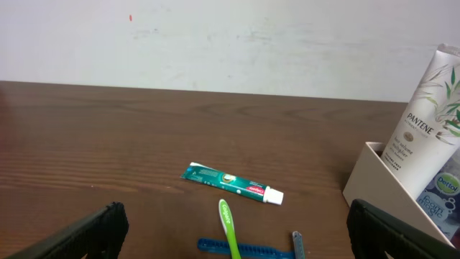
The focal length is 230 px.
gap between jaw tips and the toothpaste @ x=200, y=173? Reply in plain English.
It measures 245 millimeters.

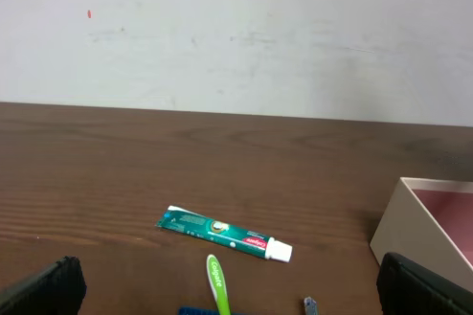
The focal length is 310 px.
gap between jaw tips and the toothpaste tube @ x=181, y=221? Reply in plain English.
It measures 244 millimeters.

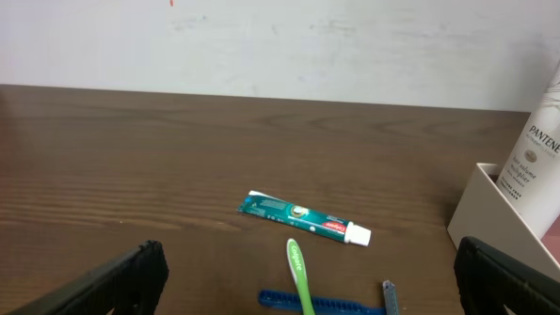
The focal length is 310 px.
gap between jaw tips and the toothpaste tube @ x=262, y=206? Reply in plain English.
It measures 245 millimeters.

